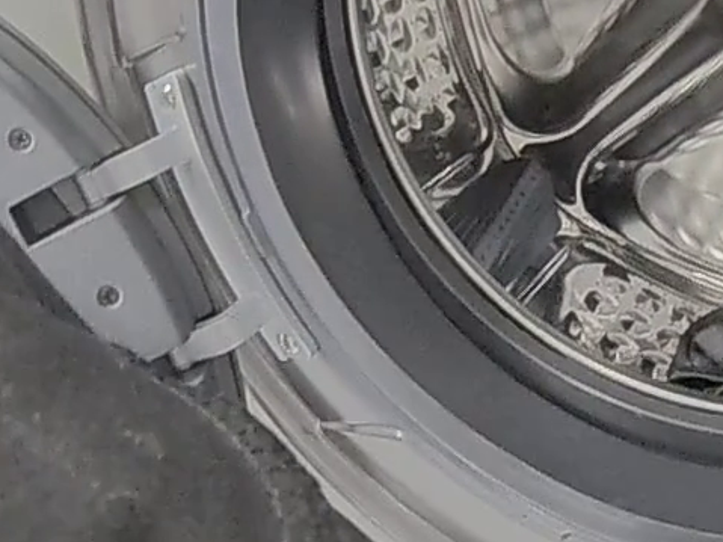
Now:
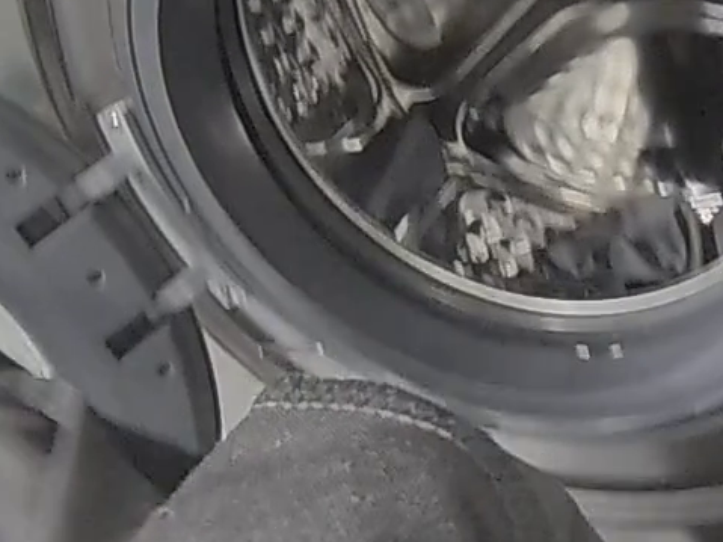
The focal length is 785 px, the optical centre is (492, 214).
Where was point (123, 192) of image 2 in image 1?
[163, 187]
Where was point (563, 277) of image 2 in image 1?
[720, 370]
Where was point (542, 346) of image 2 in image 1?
[700, 463]
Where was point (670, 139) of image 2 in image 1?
out of view
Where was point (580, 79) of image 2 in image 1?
out of view
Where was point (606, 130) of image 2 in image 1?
out of view
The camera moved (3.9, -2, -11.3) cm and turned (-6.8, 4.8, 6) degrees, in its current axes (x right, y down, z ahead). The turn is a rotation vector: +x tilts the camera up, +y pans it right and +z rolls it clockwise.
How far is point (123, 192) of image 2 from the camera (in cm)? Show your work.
Match in image 1: (163, 187)
Lens distortion: too large to triangulate
Depth ≈ 40.7 cm
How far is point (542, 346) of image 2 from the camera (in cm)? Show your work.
Match in image 1: (700, 463)
Lens distortion: too large to triangulate
Depth ≈ 44.0 cm
